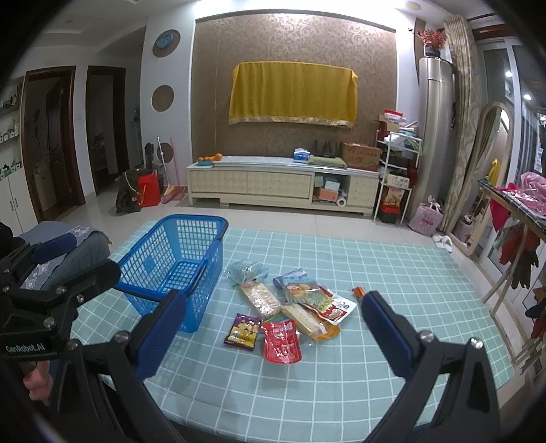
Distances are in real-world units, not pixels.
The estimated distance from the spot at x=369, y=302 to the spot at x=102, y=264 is 15.3 centimetres.
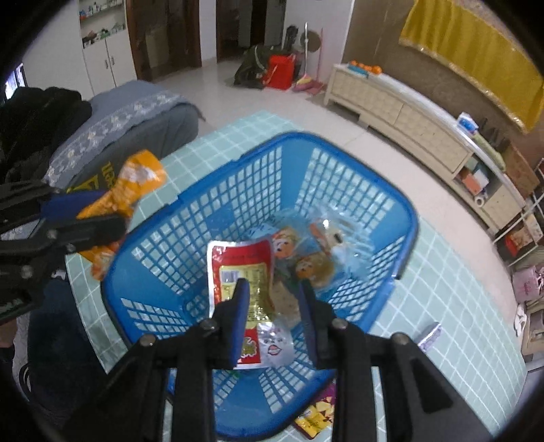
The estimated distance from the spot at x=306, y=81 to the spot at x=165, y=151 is 156.4 centimetres.
